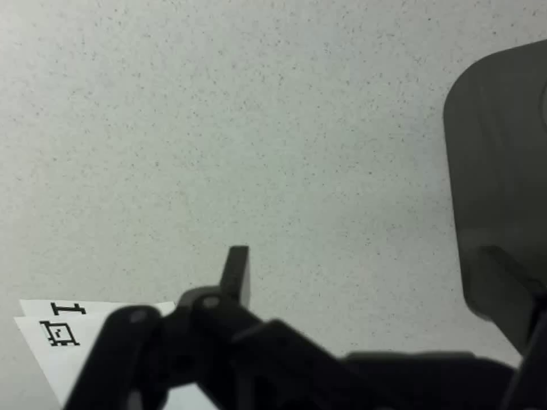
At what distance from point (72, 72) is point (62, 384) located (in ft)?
1.390

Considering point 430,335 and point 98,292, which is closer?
point 430,335

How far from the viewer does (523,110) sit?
33.0cm

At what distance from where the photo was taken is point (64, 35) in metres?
0.352

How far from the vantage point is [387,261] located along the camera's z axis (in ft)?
1.334

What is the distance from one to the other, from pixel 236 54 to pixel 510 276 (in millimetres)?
274

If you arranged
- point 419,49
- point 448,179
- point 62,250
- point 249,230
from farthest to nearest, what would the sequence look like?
1. point 62,250
2. point 249,230
3. point 448,179
4. point 419,49

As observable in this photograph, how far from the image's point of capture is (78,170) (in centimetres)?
40.9

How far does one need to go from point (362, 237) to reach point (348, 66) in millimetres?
158

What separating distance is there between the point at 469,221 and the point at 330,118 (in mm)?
160

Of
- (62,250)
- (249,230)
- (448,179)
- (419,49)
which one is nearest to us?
(419,49)

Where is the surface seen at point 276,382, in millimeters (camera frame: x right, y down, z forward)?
(1, 36, 84)

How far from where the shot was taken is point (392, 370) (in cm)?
9.1

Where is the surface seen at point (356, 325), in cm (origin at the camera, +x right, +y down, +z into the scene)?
(8.9, 12.9, 44.7)

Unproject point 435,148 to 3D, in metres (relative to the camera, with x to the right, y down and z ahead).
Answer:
(0.136, -0.048, 0.352)

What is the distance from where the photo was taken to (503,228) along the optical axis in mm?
380

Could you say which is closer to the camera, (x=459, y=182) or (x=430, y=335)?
(x=459, y=182)

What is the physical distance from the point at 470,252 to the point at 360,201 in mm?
118

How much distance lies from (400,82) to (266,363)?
11.71 inches

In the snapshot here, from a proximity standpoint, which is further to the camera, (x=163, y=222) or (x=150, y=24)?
(x=163, y=222)

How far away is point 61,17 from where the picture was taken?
0.346 m

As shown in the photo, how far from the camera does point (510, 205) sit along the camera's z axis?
0.369 meters

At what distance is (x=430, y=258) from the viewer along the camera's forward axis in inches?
15.70
